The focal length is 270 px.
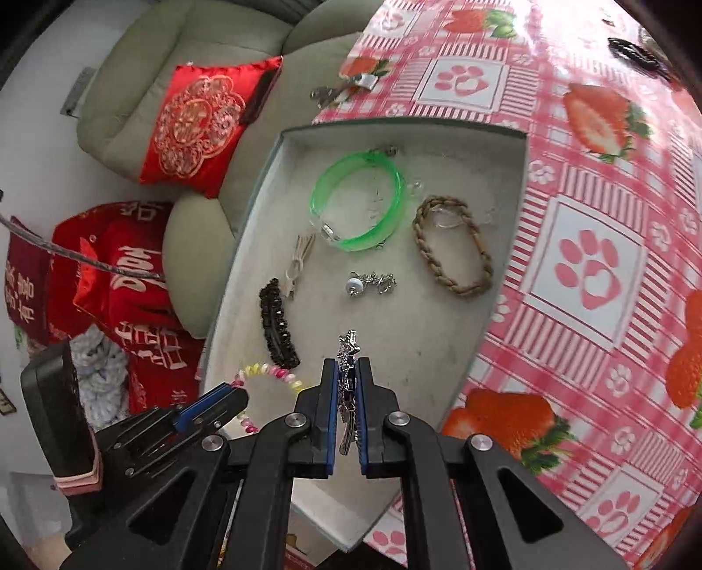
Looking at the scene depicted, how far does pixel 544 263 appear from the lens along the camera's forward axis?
121 millimetres

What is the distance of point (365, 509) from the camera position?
6.41 inches

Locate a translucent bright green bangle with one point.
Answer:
(358, 202)

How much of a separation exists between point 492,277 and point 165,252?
0.696 meters

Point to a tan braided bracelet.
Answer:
(452, 246)

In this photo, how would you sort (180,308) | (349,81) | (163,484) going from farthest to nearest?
(180,308) > (349,81) > (163,484)

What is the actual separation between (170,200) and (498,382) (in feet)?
4.600

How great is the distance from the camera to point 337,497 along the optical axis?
0.177 metres

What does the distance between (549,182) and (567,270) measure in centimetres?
5.6

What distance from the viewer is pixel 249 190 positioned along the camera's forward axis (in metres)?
0.458

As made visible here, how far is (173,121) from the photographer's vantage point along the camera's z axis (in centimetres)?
51.2

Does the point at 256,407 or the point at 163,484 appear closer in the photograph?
the point at 163,484

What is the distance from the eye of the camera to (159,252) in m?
0.823

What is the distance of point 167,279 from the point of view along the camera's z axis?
1.786 feet

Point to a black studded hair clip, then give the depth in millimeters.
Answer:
[277, 325], 214 millimeters

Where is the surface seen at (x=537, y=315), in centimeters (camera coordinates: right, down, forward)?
(10.7, 0.9, 12.2)

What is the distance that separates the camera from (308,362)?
0.660ft

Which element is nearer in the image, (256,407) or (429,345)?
(429,345)

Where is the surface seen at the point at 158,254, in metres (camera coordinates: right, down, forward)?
(-0.677, -0.166, 0.811)

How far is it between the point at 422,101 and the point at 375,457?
0.786ft

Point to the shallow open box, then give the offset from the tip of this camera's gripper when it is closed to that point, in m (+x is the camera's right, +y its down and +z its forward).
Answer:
(505, 228), offset (0.090, -0.076, 0.000)

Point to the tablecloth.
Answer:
[588,272]
